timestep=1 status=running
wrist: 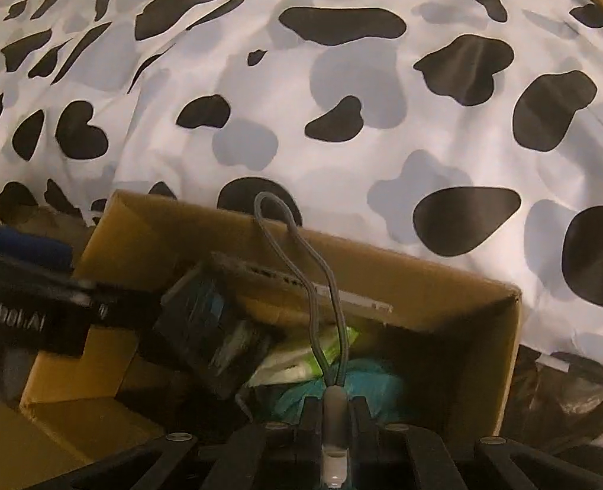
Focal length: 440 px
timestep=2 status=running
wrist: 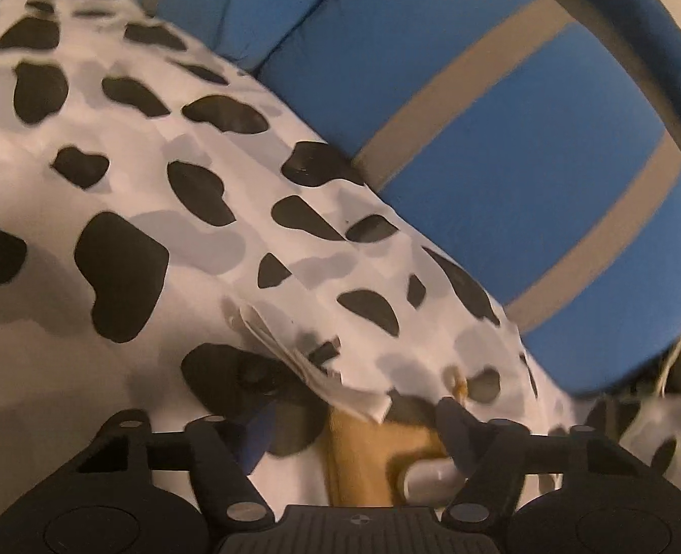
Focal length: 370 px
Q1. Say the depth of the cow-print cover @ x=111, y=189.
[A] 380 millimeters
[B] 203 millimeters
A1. B

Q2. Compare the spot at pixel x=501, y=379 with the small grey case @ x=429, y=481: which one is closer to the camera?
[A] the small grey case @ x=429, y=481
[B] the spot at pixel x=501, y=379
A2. A

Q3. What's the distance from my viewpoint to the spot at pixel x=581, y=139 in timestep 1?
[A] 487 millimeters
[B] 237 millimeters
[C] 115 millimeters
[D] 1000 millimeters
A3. B

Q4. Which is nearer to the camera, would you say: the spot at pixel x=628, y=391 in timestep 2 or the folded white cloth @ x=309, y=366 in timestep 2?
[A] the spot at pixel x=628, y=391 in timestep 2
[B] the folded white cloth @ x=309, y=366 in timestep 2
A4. B

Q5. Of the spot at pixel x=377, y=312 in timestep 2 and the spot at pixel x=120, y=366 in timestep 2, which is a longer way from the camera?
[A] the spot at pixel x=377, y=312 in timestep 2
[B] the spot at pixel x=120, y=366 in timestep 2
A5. A

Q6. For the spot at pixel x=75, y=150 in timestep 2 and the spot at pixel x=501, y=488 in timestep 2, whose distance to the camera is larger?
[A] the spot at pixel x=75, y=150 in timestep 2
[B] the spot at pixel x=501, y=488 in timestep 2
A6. A

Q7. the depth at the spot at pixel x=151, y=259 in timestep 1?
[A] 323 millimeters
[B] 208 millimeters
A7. A

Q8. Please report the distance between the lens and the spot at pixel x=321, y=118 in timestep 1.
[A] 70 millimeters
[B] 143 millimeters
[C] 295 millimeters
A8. C

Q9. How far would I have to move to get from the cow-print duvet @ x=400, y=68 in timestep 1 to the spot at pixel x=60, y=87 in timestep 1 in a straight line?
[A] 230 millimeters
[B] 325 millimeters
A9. B

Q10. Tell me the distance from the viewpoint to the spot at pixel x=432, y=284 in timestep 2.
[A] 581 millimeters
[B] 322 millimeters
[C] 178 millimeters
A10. B

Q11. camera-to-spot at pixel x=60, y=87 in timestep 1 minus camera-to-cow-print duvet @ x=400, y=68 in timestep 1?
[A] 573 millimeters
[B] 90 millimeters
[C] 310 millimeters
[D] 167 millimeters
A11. B

